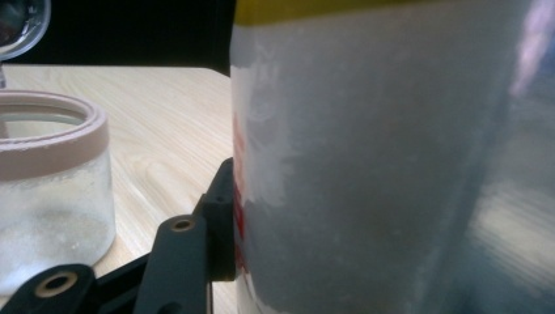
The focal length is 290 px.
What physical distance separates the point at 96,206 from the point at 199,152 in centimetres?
17.3

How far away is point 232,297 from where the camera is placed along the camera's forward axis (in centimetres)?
18.1

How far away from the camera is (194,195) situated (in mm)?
264

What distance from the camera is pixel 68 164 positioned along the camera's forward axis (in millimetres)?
138

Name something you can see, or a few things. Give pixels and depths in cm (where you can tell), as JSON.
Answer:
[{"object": "jar", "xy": [45, 190], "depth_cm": 13.5}, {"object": "pouch", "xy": [393, 162]}]

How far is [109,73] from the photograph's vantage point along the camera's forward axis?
514 millimetres

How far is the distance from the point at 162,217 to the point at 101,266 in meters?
0.057

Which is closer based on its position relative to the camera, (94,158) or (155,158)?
(94,158)

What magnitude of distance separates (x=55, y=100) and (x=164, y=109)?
26.4 centimetres

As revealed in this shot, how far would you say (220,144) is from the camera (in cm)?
36.7

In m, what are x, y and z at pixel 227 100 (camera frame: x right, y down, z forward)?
(-0.093, -0.106, 0.531)

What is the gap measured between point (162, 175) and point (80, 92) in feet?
0.811

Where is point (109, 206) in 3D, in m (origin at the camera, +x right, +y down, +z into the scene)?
(-0.110, 0.032, 0.185)

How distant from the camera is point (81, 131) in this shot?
0.462ft

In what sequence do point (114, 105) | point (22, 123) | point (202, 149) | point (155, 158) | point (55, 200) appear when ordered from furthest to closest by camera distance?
point (114, 105)
point (202, 149)
point (155, 158)
point (22, 123)
point (55, 200)

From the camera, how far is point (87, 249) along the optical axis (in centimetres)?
17.1

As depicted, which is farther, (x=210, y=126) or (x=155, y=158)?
(x=210, y=126)

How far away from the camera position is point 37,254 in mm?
148
